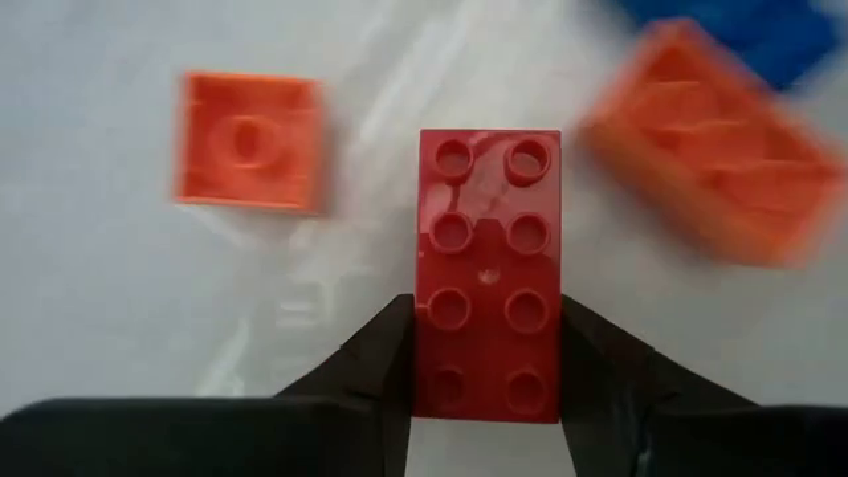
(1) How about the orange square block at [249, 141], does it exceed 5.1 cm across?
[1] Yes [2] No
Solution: [2]
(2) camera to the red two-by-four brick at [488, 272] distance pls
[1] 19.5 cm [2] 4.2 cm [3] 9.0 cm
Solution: [3]
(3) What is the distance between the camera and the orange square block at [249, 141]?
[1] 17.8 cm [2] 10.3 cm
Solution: [2]
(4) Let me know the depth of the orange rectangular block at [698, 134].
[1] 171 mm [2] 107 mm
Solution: [2]
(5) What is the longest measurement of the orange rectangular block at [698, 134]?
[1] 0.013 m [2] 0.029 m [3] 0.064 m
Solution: [3]
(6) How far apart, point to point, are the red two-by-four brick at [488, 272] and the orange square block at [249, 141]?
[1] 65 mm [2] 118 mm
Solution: [1]
